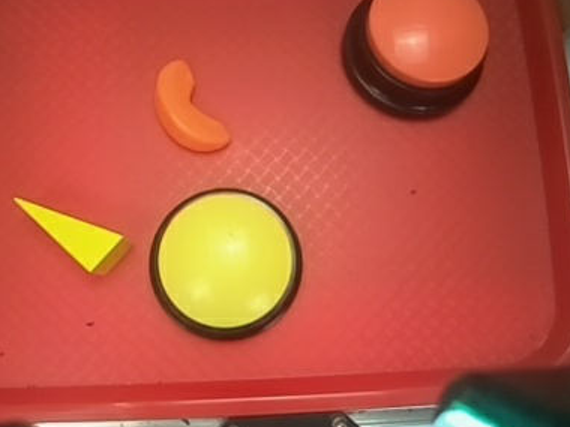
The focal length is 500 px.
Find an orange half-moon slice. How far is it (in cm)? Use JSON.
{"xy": [188, 108], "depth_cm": 28.4}
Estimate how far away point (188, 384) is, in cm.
28.5
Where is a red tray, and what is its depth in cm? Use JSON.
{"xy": [423, 300], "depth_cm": 29.3}
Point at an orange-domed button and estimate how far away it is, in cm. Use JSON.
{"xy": [420, 39], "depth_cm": 26.6}
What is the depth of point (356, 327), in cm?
29.1
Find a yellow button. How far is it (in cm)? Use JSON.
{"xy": [227, 264], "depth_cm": 25.9}
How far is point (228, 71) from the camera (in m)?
0.303
